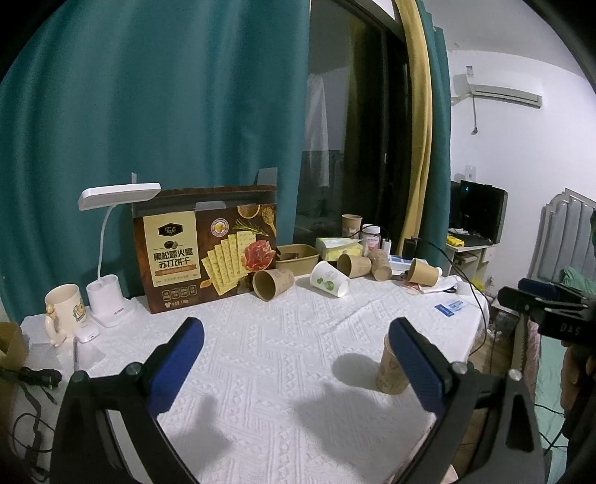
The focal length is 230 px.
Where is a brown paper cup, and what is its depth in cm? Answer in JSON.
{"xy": [270, 283], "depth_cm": 54.9}
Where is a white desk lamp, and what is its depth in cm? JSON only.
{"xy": [110, 308], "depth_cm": 37.2}
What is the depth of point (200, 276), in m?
0.474
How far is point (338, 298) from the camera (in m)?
0.546
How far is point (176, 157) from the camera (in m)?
0.463
